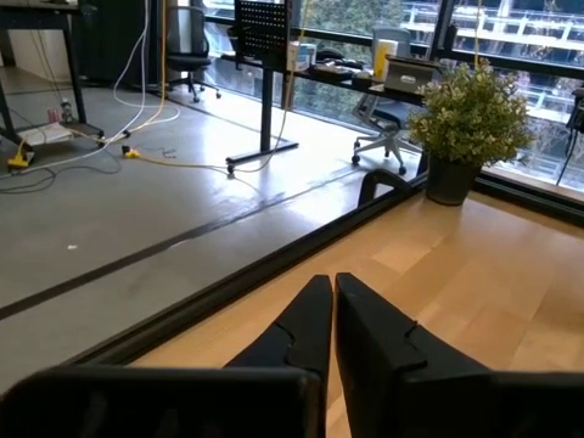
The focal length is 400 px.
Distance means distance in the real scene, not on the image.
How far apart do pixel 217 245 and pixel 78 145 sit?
182.1 cm

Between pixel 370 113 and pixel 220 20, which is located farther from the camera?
pixel 220 20

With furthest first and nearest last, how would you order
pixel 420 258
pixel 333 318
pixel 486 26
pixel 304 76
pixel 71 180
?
pixel 486 26
pixel 71 180
pixel 304 76
pixel 420 258
pixel 333 318

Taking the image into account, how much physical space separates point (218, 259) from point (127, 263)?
42.8 centimetres

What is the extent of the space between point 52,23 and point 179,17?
2033mm

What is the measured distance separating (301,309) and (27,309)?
72.99 inches

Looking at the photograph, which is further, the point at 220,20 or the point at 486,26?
the point at 220,20

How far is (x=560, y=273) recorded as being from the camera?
0.519 meters

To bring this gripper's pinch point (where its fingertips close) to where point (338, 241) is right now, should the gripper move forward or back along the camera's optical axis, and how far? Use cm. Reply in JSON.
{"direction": "forward", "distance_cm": 43.8}

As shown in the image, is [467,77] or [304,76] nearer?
[467,77]

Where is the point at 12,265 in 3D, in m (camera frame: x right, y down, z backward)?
(-1.276, 0.214, -1.796)

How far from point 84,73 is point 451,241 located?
4.790 m

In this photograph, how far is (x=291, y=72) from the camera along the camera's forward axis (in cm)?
238.8

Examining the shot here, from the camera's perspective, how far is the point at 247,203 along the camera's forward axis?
253.0cm

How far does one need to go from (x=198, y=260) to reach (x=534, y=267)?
5.352ft

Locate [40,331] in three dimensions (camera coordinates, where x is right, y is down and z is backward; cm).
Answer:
(-94.3, 42.3, -147.2)

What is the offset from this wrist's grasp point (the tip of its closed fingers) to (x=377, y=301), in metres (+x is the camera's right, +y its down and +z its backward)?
(0.007, -0.003, 0.025)

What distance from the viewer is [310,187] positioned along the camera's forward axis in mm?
2805

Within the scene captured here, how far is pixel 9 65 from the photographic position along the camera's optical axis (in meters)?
4.553

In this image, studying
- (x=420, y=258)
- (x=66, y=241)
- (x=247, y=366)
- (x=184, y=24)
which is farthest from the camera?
(x=184, y=24)

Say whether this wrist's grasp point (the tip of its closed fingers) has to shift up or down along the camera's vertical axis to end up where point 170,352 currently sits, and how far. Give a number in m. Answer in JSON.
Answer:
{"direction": "down", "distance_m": 0.100}

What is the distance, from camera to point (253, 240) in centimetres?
215.5

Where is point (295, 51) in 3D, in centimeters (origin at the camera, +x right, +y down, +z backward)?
(1.8, -99.5, -234.6)

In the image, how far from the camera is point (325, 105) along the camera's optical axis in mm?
4062

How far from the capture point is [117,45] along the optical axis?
4180mm

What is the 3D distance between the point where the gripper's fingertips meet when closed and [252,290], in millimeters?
340

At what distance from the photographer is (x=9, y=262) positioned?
182.1 cm
